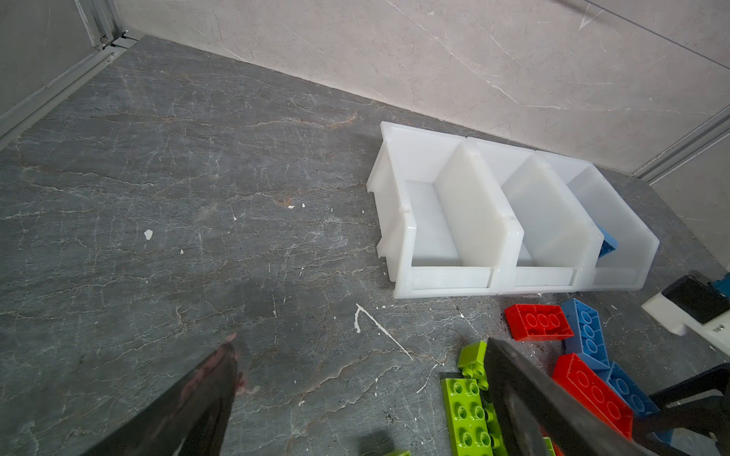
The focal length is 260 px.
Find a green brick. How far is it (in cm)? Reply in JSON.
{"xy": [470, 440], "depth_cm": 20.2}
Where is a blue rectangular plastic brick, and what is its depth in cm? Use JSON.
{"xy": [586, 344], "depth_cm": 27.7}
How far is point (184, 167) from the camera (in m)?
0.283
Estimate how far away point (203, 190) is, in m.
0.274
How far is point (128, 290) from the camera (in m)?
0.204
